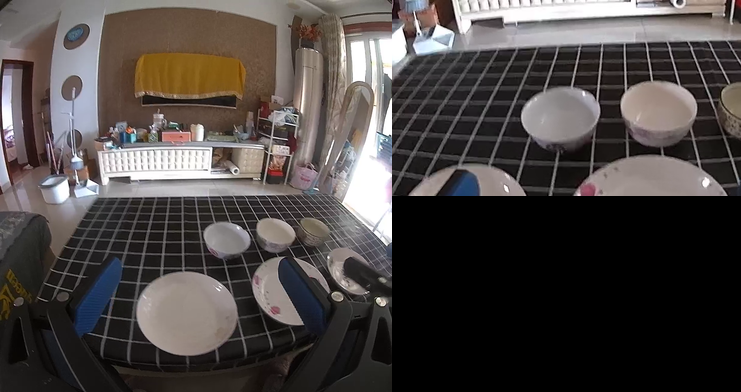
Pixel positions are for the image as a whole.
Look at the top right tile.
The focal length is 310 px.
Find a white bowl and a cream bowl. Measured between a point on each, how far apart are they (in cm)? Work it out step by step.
White bowl: pixel (561, 120), depth ~ 45.5 cm
Cream bowl: pixel (658, 113), depth ~ 46.2 cm
Difference in the image plane ~ 14.7 cm
Depth difference = 46.2 - 45.5 = 0.7 cm
Distance = sqrt(difference in the image plane**2 + depth difference**2) = sqrt(14.7**2 + 0.7**2) = 14.7 cm
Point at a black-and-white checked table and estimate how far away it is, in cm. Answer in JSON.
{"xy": [486, 94], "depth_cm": 55.5}
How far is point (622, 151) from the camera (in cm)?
43.0
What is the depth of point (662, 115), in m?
0.459
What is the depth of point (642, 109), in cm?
46.2
